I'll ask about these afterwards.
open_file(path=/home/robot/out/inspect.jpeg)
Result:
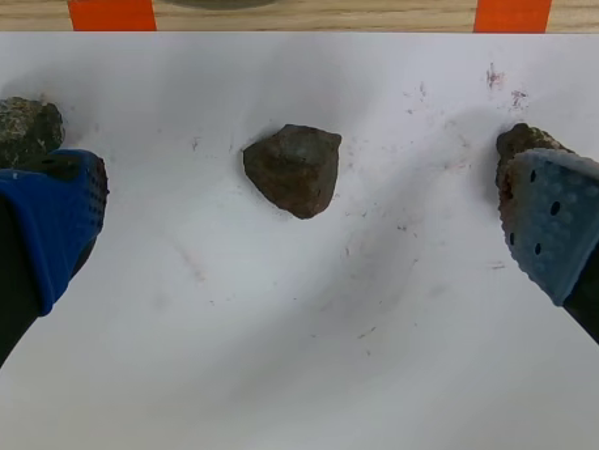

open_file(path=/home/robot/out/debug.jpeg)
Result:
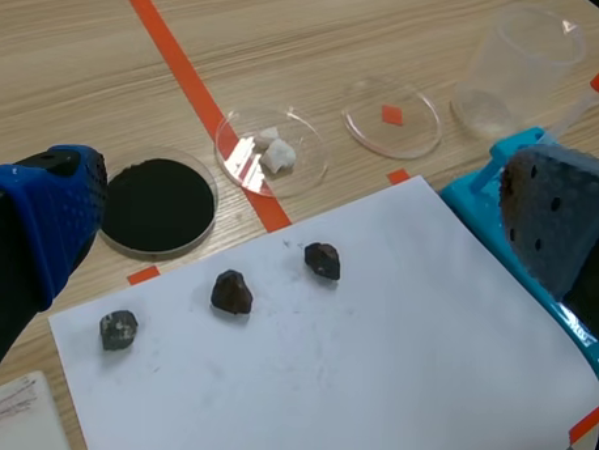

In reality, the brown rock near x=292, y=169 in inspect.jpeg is 2.5 centimeters wide.
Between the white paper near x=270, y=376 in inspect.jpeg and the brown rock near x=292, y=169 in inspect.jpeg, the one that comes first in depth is the brown rock.
